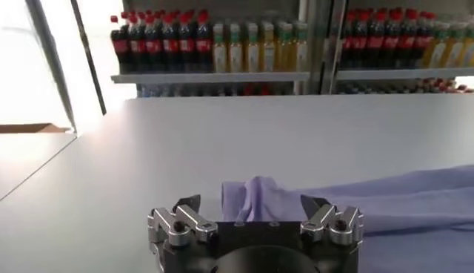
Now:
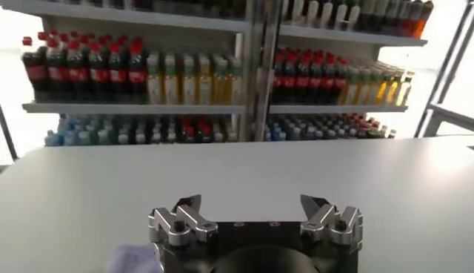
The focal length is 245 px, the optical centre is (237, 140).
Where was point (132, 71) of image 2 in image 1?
[200, 40]
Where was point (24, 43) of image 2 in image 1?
[112, 20]
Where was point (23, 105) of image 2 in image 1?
[111, 77]
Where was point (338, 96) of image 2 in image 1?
[421, 58]
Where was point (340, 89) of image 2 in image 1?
[423, 49]
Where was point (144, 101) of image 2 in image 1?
[210, 70]
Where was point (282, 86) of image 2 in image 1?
[352, 48]
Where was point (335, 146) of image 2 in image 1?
[420, 99]
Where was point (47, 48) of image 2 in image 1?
[128, 25]
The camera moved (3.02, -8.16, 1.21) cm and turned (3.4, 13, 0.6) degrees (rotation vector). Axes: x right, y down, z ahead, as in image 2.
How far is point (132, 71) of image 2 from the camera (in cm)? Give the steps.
Match in image 1: (200, 40)
Lens distortion: small
With the camera's turn undone = (200, 40) rotated by (-3.4, -13, -0.6) degrees = (141, 52)
Shift in y = 52 - 71 = -19 px
Pixels from centre = 52 - 140 = -88 px
Depth = (focal length × move down - pixels from centre × move ahead) / shift = (245 × (-8.16) - (-88) × 1.21) / (-19) = (-1999.2 - (-106.48)) / (-19) = -1892.72 / (-19) = 99.6 cm
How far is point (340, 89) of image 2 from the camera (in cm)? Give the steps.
Match in image 1: (423, 49)
Lens distortion: small
With the camera's turn undone = (423, 49) rotated by (-3.4, -13, -0.6) degrees = (344, 74)
Shift in y = 74 - 89 = -15 px
Pixels from centre = 74 - 140 = -66 px
Depth = (focal length × move down - pixels from centre × move ahead) / shift = (245 × (-8.16) - (-66) × 1.21) / (-15) = (-1999.2 - (-79.86)) / (-15) = -1919.34 / (-15) = 128.0 cm
